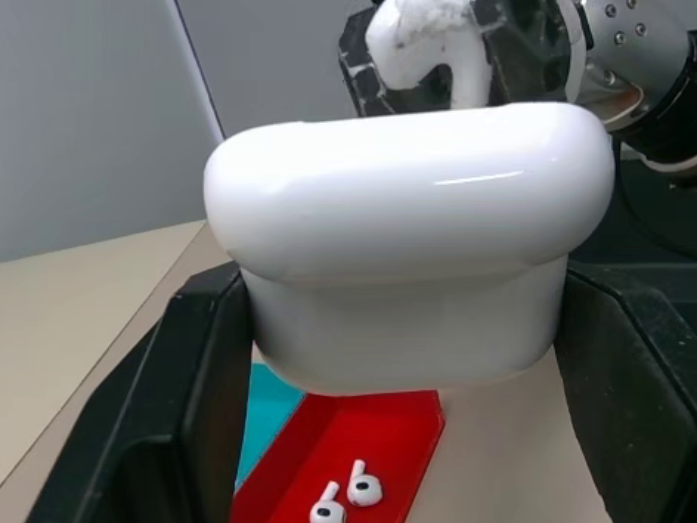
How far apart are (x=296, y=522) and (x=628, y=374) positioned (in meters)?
0.257

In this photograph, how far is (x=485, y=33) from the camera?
88 mm

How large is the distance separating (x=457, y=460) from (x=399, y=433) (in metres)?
0.041

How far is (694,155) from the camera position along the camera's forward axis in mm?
285

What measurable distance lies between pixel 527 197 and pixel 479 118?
12mm

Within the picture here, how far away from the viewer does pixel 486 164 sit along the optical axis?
70mm

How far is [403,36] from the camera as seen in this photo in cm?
9.0

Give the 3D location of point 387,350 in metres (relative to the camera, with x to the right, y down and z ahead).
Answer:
(0.006, 0.014, 0.092)

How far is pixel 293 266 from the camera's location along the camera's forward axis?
74 mm

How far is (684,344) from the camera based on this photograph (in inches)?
2.73

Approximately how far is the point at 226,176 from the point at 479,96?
1.78 inches

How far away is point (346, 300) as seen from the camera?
86 millimetres

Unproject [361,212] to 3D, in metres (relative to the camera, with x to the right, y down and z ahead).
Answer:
(0.002, -0.006, 0.070)

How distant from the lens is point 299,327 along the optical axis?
9.0cm

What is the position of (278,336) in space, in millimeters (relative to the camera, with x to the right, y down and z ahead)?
(-11, 12, 92)

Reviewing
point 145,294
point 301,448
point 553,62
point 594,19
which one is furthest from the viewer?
point 145,294

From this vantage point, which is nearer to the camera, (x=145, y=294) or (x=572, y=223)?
(x=572, y=223)

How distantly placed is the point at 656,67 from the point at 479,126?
22.9 centimetres

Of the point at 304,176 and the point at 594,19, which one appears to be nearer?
the point at 304,176

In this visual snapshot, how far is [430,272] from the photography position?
0.076 meters

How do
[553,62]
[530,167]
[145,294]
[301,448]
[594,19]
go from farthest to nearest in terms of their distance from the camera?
[145,294] > [301,448] > [594,19] > [553,62] > [530,167]

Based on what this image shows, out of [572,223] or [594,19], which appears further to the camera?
[594,19]

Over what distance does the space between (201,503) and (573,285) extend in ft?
0.203
